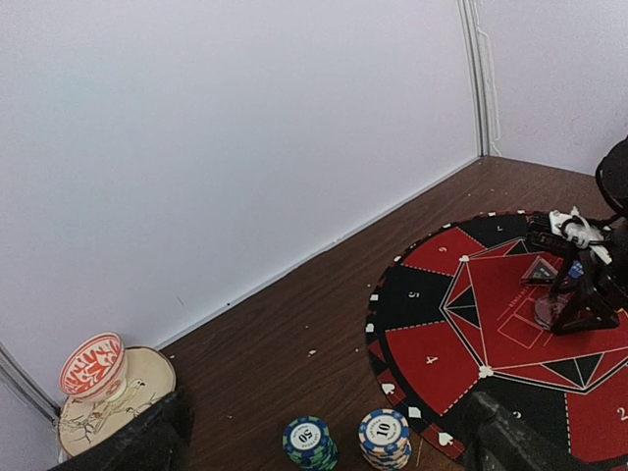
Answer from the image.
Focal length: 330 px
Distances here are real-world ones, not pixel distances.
Question: Quick check: how far is the point at (505, 162) from the point at (136, 103)?
Answer: 32.8 in.

Question: The point at (504, 444) — depth?
Answer: 2.5 in.

Question: What depth would a depth sensor at the camera report for the point at (136, 103)?
Answer: 14.4 in.

Question: Would you say the point at (505, 162) or the point at (397, 137) is farther from the camera?
Answer: The point at (505, 162).

Question: What is the depth value of the point at (479, 31)?
Answer: 27.4 in.

